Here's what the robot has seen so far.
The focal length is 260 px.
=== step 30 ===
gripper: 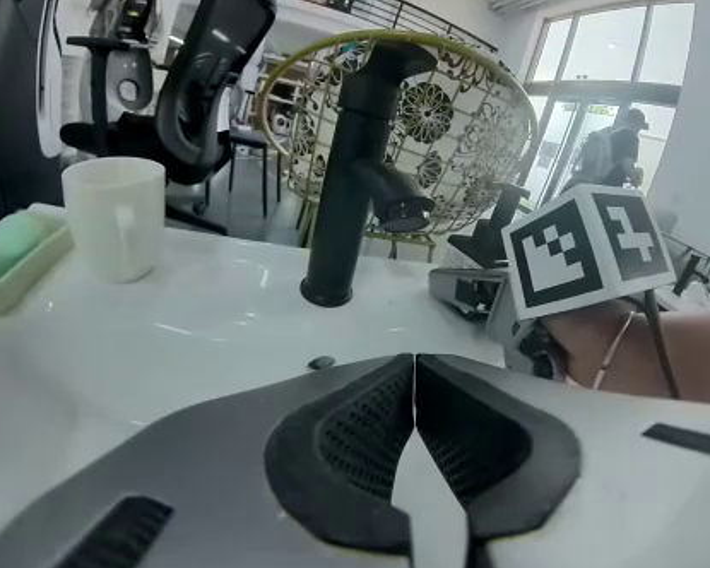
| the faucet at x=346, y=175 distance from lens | 165 millimeters |
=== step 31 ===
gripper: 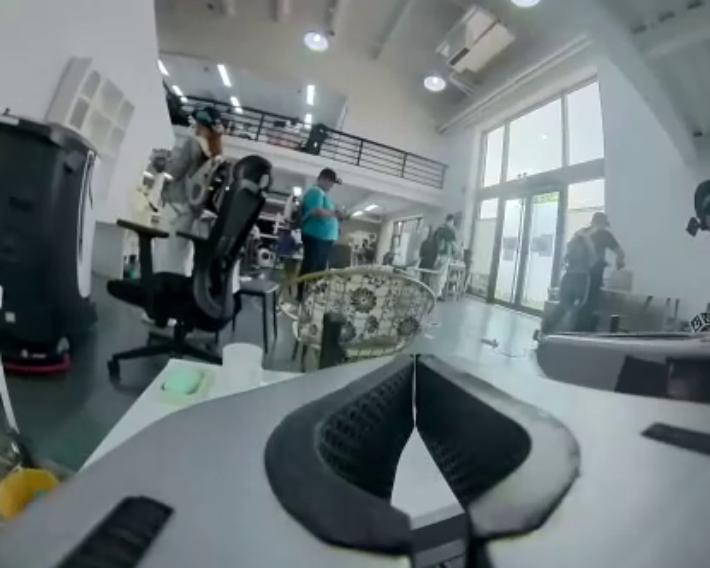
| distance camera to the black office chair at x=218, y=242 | 1085 millimeters |
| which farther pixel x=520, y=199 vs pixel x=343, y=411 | pixel x=520, y=199 |
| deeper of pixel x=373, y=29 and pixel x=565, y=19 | pixel x=373, y=29 |
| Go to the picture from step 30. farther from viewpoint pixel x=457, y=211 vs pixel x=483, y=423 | pixel x=457, y=211 |
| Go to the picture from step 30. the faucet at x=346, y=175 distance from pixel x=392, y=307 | 129 millimeters |
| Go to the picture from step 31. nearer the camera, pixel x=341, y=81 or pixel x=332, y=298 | pixel x=332, y=298 |
